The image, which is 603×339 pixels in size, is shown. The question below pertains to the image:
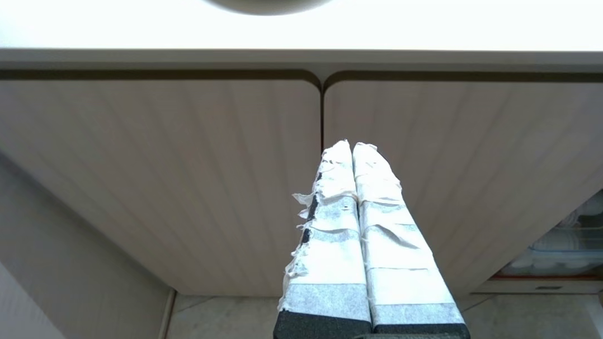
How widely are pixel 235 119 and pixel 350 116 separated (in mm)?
128

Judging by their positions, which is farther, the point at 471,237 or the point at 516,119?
the point at 471,237

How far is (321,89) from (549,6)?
247 millimetres

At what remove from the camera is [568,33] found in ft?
1.098

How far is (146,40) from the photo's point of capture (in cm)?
34.8

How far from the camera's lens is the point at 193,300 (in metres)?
1.124

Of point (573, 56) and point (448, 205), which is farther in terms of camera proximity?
point (448, 205)

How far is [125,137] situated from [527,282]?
107.6 cm

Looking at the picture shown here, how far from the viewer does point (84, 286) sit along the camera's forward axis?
0.727 meters

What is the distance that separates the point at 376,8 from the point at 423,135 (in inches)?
5.99

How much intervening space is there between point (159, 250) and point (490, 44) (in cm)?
71.5

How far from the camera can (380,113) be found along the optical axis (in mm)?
397

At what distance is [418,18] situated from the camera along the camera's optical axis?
0.353 m

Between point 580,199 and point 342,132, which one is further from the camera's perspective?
point 580,199

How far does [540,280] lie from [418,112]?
0.897 meters

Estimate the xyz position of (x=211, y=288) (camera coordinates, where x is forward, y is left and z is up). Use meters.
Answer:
(1.013, 0.247, -0.328)

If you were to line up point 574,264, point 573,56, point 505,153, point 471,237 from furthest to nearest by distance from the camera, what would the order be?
point 574,264 > point 471,237 > point 505,153 > point 573,56

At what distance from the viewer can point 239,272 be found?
0.887 meters

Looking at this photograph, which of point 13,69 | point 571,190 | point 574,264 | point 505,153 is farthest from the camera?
point 574,264

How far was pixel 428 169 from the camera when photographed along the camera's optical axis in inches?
19.08

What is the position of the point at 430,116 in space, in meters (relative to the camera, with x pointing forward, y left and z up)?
(0.397, -0.143, 0.058)

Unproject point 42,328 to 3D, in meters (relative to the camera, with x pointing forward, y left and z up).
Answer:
(0.624, 0.432, -0.267)

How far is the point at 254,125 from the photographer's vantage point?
1.381 feet
